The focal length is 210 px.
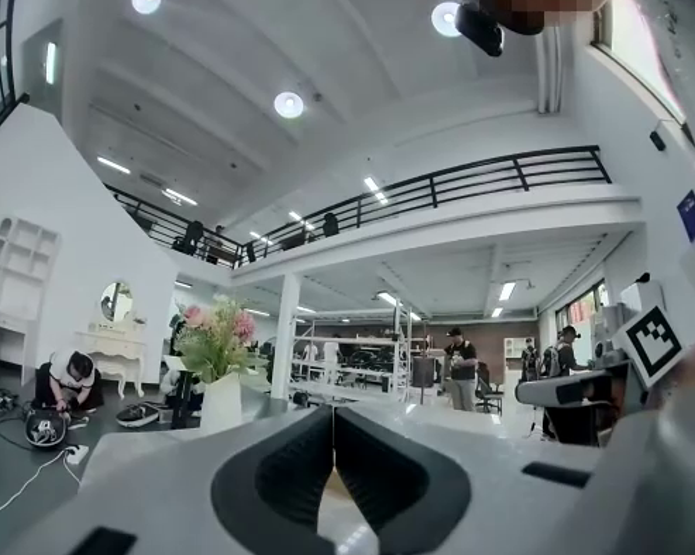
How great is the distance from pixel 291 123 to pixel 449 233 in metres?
4.45

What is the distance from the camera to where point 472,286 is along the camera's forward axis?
4266 mm

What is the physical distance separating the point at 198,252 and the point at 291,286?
302.7 centimetres

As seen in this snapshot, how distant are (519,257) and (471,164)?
1680 mm

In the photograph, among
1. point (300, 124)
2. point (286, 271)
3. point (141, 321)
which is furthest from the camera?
point (300, 124)

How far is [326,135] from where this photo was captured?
4.71m

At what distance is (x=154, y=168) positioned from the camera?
4649 millimetres

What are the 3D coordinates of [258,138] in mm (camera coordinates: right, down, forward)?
(-2162, -3587, 4709)

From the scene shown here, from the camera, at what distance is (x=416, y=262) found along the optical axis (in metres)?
3.59

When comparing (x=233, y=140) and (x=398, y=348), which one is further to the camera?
(x=233, y=140)

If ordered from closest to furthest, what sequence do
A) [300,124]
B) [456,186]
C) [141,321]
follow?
1. [141,321]
2. [456,186]
3. [300,124]

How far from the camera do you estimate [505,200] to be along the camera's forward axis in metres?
2.16

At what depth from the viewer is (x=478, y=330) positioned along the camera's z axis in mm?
6005

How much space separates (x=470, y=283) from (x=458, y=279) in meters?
0.37

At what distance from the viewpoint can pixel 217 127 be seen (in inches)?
165.28

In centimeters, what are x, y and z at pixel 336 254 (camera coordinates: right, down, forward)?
(-17.2, -36.5, 330.5)

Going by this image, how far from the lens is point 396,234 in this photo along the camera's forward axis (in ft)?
9.34

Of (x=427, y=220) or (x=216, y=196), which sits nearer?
(x=427, y=220)

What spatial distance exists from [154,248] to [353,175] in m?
4.59

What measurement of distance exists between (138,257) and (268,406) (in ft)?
9.71

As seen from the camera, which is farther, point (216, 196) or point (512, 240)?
point (216, 196)

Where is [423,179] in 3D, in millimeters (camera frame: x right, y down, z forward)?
(1157, -1497, 3073)

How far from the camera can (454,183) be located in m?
2.98
